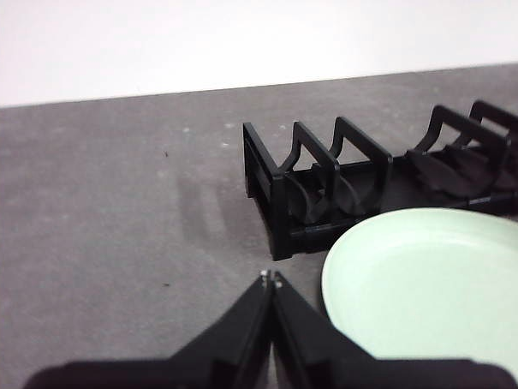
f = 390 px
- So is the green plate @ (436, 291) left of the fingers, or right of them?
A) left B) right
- B
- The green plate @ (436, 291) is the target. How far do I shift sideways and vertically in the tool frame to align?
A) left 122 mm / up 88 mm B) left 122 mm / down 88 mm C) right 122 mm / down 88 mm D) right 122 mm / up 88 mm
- C
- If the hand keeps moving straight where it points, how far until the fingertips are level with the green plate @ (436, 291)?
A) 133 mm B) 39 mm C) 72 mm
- A
